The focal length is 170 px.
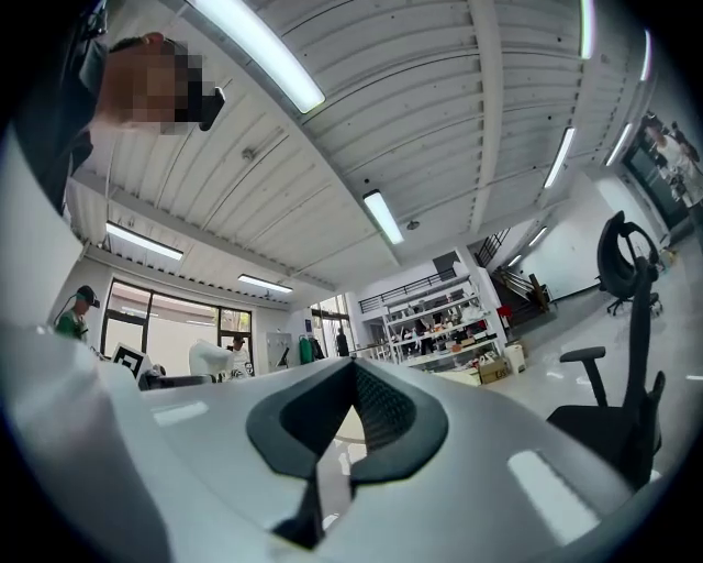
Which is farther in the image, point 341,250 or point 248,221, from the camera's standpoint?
point 341,250

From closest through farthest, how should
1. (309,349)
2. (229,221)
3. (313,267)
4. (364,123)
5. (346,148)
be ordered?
(364,123), (346,148), (229,221), (313,267), (309,349)

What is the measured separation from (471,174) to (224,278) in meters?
4.845

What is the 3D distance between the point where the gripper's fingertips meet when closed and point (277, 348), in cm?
448.9

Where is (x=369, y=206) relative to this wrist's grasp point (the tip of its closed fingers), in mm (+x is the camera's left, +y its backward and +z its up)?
(-148, -1623, 838)

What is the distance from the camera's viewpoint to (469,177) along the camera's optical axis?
6.336ft

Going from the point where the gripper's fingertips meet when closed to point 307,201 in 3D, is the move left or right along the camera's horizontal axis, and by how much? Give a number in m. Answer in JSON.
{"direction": "left", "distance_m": 0.609}

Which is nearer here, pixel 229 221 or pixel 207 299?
pixel 229 221

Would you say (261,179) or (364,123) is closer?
(364,123)

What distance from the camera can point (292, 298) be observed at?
15.546 ft

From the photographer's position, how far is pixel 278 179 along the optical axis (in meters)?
1.521

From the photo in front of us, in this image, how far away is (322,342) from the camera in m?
5.561

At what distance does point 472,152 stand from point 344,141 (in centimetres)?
164.5

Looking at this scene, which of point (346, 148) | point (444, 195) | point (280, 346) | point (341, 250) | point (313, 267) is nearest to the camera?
point (346, 148)

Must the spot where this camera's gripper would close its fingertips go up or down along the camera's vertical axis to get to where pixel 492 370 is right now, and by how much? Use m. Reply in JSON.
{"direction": "down", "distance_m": 1.317}

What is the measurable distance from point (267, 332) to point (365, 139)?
4.224 m

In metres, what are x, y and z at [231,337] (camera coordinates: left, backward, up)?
(3.129, -3.393, -1.486)

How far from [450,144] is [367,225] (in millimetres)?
1502

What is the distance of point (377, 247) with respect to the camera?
3228 mm

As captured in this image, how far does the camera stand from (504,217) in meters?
2.902

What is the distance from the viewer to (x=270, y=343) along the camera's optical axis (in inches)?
142.38

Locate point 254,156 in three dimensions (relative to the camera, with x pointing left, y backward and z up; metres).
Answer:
(0.977, -1.212, 1.151)

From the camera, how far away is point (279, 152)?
1260 millimetres

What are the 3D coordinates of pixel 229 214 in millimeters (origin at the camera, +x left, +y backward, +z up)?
(1613, -1702, 788)

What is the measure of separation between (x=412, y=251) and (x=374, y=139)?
267.9 cm

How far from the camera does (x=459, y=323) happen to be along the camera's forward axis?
2617mm

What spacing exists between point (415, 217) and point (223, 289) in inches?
173.84
